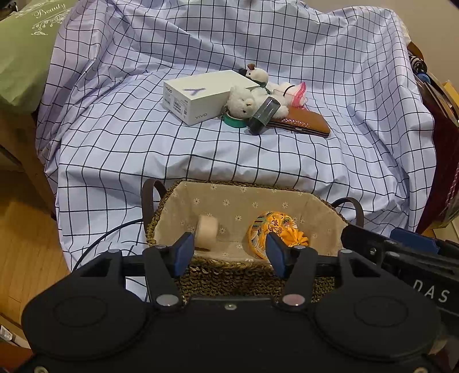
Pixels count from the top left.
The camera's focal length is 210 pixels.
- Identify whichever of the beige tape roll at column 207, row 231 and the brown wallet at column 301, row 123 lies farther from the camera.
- The brown wallet.
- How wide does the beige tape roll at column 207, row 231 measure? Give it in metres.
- 0.030m.
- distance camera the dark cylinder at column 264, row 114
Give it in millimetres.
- 349mm.
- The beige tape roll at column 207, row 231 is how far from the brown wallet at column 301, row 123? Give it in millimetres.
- 275mm.
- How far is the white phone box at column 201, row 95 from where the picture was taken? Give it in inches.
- 13.2in.
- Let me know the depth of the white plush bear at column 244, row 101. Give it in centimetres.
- 35.4cm.
